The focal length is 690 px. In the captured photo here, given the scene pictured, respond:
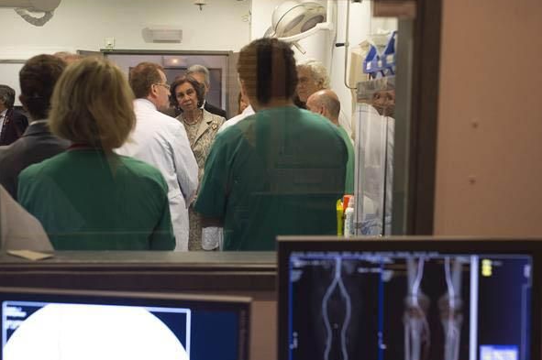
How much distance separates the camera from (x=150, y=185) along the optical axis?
6.00 feet

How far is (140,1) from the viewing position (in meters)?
3.05

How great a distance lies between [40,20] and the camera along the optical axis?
7.48 ft

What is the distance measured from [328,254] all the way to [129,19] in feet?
7.42

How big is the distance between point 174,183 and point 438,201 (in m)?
1.31

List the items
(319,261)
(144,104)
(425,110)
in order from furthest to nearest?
(144,104) → (425,110) → (319,261)

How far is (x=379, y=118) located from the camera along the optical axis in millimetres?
2072

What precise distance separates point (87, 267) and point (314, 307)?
1.74ft

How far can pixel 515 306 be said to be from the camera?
1.18 meters

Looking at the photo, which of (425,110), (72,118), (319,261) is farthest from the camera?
(72,118)

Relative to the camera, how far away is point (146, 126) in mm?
2442

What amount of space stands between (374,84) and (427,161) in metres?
0.68

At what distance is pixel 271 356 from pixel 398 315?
39 centimetres

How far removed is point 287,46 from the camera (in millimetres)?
2180

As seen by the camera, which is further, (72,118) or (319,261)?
(72,118)

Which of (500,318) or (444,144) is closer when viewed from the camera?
(500,318)

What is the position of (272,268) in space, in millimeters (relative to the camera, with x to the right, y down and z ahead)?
(4, 190, 1467)

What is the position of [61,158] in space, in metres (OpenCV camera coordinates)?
(-0.54, -0.06, 1.76)

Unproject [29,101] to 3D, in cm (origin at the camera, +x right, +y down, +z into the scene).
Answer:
(-66, -22, 187)

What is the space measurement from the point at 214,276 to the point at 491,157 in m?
0.63

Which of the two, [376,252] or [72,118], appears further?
[72,118]

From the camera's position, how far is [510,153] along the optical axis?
1459 millimetres

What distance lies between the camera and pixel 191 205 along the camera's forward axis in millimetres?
2654
